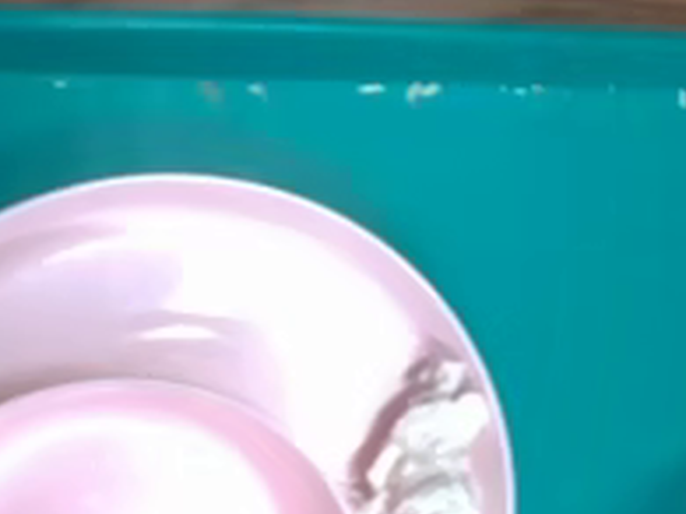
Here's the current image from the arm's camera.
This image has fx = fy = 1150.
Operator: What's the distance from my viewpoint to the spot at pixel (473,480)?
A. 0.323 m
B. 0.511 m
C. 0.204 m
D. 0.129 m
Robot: A
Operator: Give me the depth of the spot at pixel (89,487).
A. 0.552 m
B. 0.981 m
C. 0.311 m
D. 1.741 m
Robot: C
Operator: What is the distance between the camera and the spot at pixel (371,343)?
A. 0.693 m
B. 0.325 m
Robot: B
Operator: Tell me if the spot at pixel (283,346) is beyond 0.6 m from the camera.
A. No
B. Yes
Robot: A
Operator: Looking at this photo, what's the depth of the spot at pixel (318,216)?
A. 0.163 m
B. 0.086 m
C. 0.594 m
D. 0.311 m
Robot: D
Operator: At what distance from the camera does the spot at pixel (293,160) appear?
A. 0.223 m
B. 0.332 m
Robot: B
